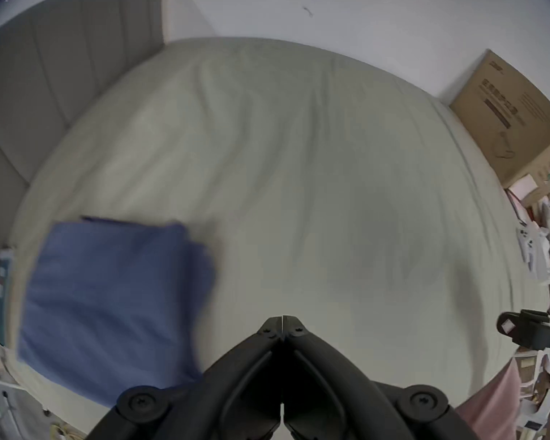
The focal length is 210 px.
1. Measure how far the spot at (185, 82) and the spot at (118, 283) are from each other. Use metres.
0.438
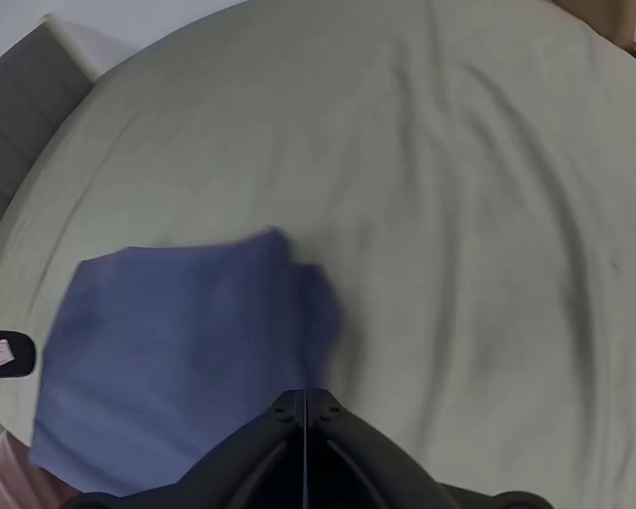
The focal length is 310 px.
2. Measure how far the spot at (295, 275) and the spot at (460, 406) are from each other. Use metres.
0.131
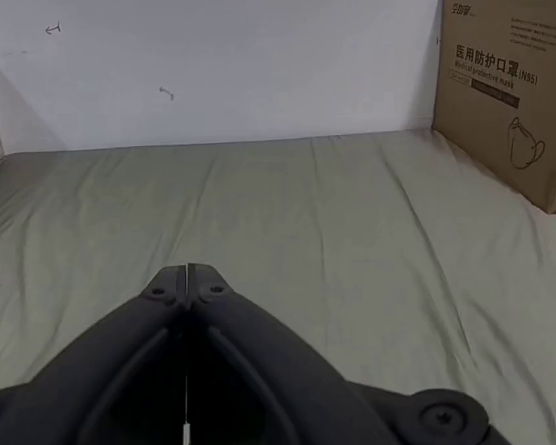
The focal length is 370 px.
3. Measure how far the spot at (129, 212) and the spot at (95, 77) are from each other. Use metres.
0.484
